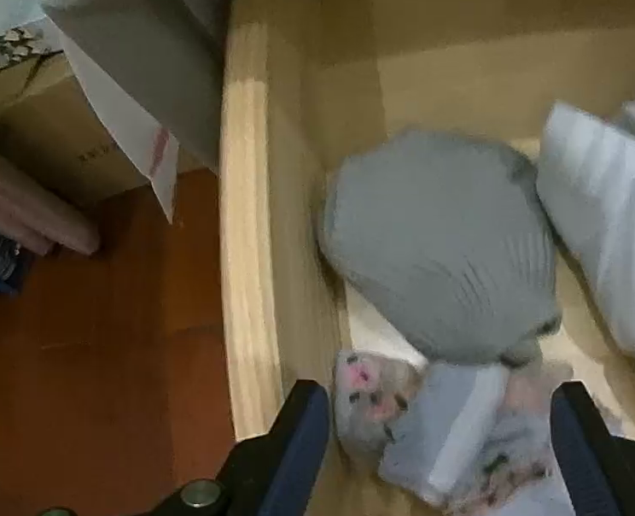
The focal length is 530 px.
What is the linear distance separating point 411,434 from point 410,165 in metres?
0.090

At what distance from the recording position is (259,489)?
82 mm

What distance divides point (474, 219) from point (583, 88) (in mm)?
102

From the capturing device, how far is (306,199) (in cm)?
19.5

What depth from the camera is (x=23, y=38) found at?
46.1 centimetres

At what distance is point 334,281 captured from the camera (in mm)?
212

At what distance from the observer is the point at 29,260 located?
28.15 inches

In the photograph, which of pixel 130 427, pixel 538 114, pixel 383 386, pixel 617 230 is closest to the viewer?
pixel 617 230

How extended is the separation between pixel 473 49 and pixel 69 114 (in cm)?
43.4

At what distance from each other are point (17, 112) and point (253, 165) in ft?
1.493

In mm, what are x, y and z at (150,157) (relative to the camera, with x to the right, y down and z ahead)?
(-88, -50, 260)

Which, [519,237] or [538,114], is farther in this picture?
[538,114]

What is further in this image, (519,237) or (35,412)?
(35,412)

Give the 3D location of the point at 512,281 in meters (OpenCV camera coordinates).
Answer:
(0.065, 0.008, 0.168)

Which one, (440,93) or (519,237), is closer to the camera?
(519,237)

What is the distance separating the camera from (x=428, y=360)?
0.203m

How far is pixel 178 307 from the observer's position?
619mm

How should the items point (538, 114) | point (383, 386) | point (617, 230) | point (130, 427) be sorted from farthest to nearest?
point (130, 427) > point (538, 114) > point (383, 386) > point (617, 230)

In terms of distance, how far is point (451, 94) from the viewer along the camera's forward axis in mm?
228

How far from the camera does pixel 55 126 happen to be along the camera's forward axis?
512 mm

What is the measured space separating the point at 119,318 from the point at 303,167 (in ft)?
1.722

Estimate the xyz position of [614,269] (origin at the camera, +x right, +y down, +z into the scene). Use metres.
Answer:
(0.096, 0.004, 0.152)

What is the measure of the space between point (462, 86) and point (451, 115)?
0.016 meters
